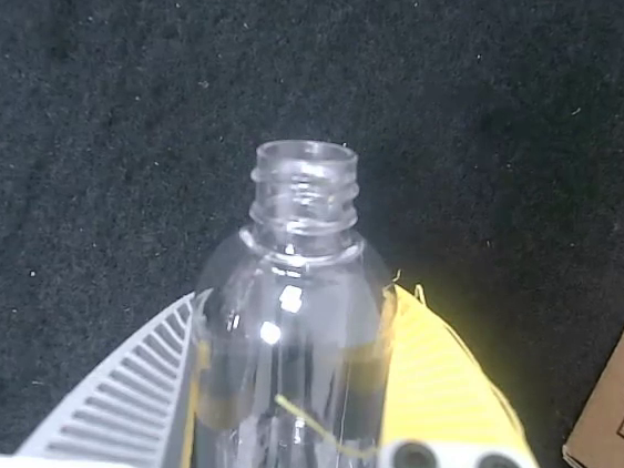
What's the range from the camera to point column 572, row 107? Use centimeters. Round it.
It's about 15 cm away.
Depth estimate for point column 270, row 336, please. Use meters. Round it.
About 0.10 m from the camera.
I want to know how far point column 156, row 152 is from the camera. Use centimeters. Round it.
Estimated at 14 cm.
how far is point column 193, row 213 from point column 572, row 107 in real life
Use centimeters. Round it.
Around 12 cm, point to point.
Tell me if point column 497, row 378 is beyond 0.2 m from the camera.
no
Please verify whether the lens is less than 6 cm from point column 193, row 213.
no
